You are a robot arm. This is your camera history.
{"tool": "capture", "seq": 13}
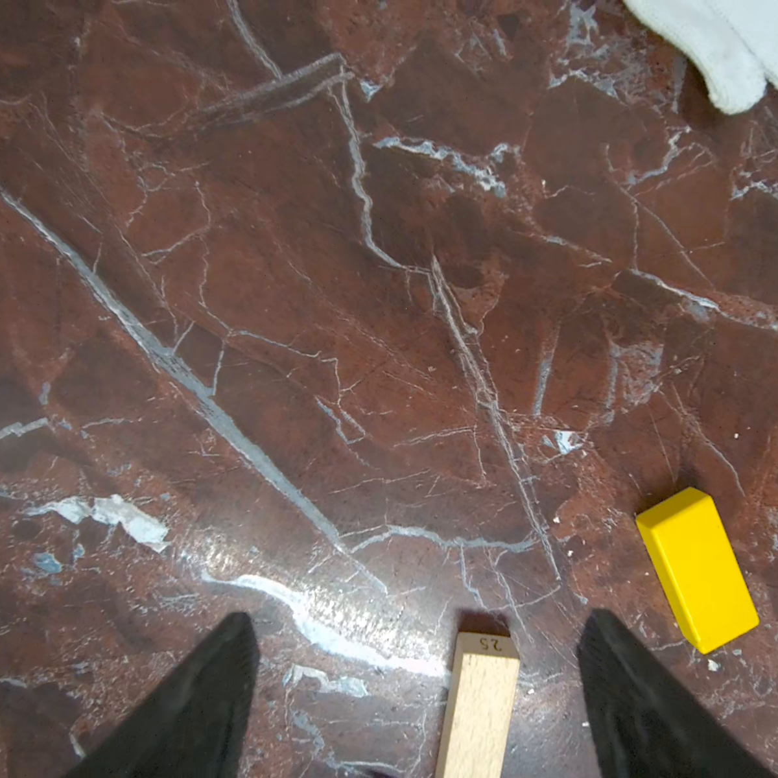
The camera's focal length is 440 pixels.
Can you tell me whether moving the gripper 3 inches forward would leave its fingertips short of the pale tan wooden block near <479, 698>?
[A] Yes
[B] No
[B]
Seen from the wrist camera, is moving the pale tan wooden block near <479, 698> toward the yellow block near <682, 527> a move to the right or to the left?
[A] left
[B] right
[B]
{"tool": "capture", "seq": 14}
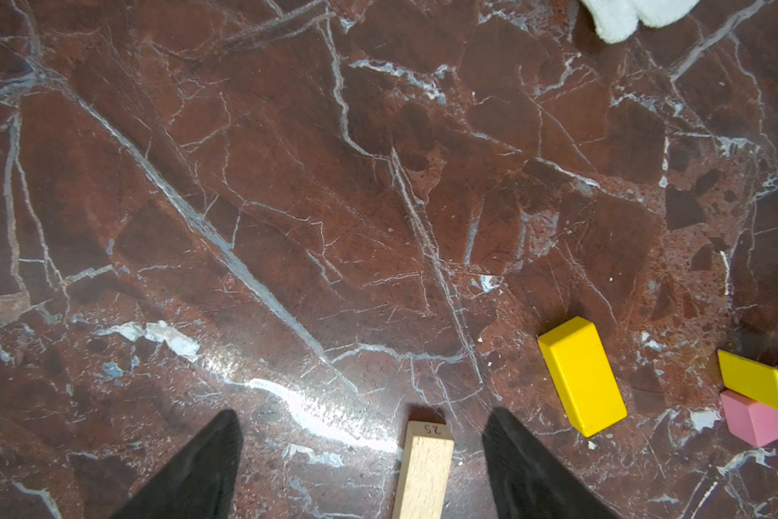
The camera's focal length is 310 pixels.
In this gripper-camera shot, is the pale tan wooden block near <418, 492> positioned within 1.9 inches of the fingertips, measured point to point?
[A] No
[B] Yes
[A]
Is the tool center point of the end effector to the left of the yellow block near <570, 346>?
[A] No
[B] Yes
[B]
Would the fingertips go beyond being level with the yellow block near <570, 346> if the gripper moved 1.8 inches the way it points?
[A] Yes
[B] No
[B]
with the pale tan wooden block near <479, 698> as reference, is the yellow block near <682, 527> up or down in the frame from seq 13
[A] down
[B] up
[B]
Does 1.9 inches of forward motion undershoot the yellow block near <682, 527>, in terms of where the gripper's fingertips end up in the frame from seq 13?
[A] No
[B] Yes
[B]
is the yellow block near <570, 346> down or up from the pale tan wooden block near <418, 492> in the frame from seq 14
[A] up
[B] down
[A]
